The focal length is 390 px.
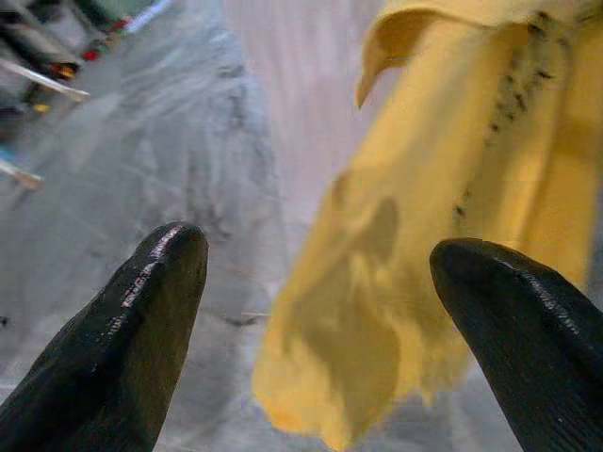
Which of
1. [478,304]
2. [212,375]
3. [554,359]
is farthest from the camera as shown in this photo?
[212,375]

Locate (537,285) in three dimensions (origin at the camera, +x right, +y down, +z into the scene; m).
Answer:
(0.043, 0.011, 0.070)

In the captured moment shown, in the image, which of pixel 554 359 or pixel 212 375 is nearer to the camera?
pixel 554 359

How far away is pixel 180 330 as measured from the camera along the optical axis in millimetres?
85

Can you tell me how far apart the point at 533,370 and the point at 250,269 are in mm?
966

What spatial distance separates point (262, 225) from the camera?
106.7 centimetres

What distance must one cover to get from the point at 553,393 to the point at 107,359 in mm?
72

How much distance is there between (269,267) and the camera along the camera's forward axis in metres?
0.994

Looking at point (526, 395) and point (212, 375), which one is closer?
point (526, 395)

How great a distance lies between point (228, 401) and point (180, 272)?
899 millimetres

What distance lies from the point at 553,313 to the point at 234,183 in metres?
1.158

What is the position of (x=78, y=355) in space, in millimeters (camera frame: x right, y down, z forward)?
(-35, 20, 58)

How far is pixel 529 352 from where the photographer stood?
6.8 cm

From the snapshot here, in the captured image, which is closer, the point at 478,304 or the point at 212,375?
the point at 478,304

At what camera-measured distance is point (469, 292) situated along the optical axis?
87 millimetres

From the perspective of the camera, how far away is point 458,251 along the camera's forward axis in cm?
9.2

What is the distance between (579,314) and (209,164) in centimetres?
127.4

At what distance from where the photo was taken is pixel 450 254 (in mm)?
95

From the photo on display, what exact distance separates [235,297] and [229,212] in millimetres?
270

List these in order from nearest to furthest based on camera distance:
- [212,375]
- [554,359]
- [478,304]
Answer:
[554,359] → [478,304] → [212,375]

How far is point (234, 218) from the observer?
1111 millimetres

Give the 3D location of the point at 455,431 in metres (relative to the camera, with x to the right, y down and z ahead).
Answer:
(0.282, 0.384, 0.710)

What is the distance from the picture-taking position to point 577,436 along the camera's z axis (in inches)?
2.45
